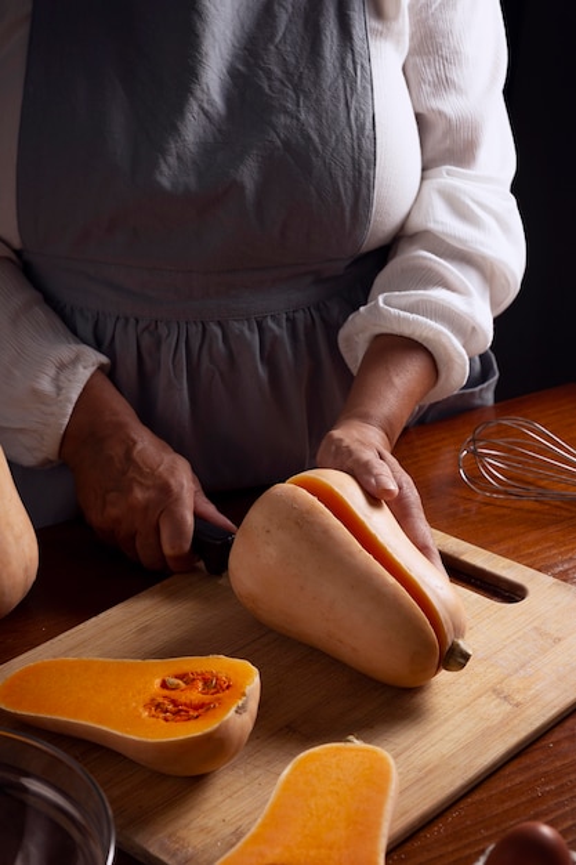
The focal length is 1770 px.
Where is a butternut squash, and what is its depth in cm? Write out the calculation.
Location: (347, 579)
Endpoints: (250, 510), (463, 665)
Size in the image = sqrt((463 - 250)**2 + (665 - 510)**2) = 263 px
Actual size ~ 21.0 cm
Depth = focal length * actual size / size in the image = 1770 * 21.0 / 263 = 141.3 cm
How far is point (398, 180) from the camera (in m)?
1.690
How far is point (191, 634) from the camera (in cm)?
146.3
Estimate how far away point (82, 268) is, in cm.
168.0
